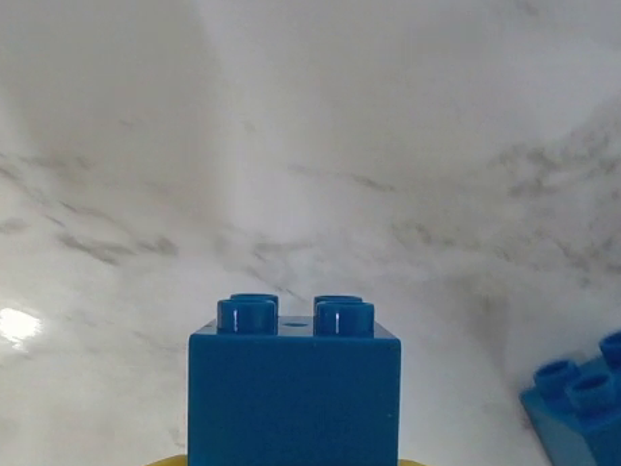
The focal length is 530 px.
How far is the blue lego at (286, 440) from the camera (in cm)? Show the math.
Real span ≈ 3.1 cm
Edge pixels: (188, 438), (397, 443)
Span in pixels = √((397 − 188)² + (443 − 438)²) = 209 px
Distance from the camera = focal length × real span / span in pixels = 530 × 3.1 / 209 = 7.9 cm
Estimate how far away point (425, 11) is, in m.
0.12
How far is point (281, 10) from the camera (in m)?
0.13
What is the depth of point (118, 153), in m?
0.13
